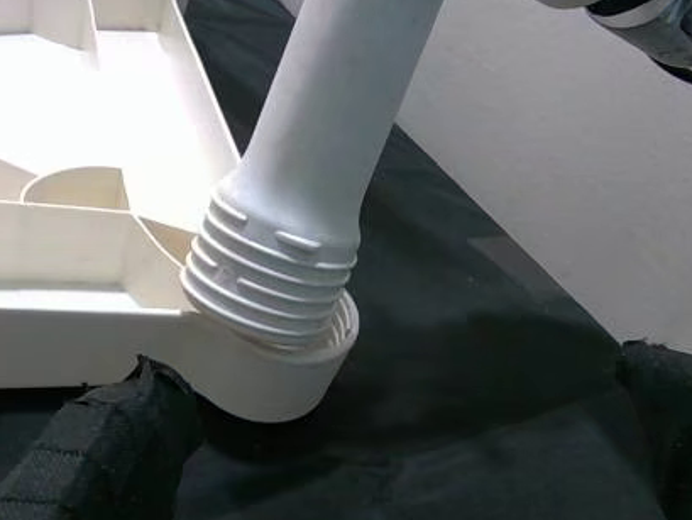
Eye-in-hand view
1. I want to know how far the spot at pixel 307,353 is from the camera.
~9.3 inches
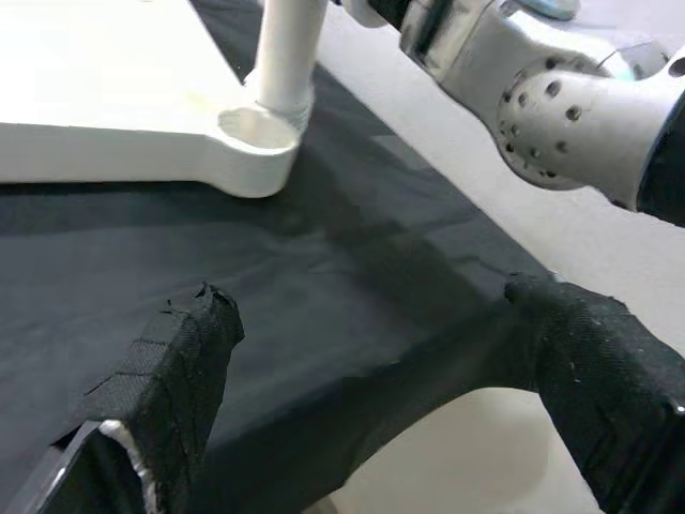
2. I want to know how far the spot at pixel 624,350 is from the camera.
~2.8 inches
